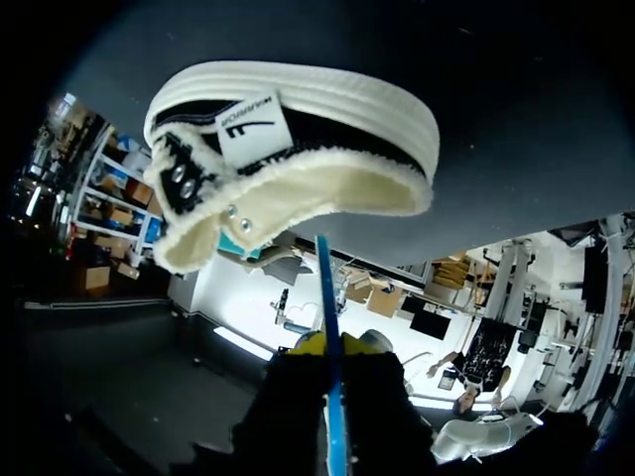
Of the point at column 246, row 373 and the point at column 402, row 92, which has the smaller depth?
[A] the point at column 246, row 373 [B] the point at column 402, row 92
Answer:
[B] the point at column 402, row 92
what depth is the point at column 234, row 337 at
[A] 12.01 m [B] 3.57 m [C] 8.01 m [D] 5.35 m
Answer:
[B] 3.57 m
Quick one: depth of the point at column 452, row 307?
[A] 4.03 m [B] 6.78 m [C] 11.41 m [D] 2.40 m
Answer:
[D] 2.40 m
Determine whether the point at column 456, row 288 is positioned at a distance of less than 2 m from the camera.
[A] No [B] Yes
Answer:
[A] No
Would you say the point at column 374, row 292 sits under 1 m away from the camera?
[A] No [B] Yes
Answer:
[A] No
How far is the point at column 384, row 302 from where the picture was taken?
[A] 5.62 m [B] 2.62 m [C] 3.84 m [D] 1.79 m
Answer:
[D] 1.79 m
